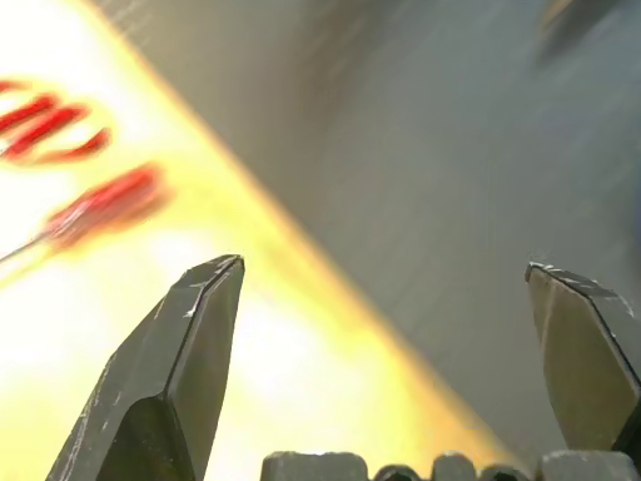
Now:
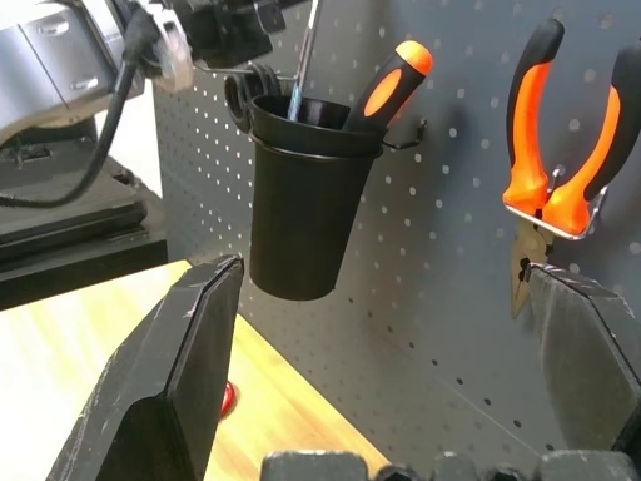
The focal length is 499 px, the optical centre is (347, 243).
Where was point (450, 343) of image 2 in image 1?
[411, 91]
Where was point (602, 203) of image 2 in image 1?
out of view
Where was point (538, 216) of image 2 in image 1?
out of view
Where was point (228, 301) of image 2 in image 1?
on the gripper
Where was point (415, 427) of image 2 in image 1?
[333, 202]
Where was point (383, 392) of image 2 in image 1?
[302, 159]
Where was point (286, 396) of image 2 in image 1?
[171, 157]
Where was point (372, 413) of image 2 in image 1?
[280, 187]
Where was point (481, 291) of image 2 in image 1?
[479, 13]
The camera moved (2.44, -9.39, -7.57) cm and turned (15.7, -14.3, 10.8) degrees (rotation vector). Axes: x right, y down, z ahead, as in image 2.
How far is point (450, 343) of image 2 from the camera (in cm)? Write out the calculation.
Match in image 1: (411, 91)
Lens distortion: small
Corrected for the turn = (411, 91) rotated by (-15.7, 14.3, -10.8) degrees = (520, 206)
Disparity in y = 206 - 343 = -137 px
Pixels from centre = 206 - 243 = -37 px
Depth = (focal length * move down - pixels from centre * move ahead) / disparity = (499 * (-9.39) - (-37) * (-7.57)) / (-137) = (-4685.61 - 280.09) / (-137) = -4965.7 / (-137) = 36.2 cm
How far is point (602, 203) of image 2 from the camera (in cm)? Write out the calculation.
Match in image 1: out of view, so can't triangulate
Depth: about 25.3 cm
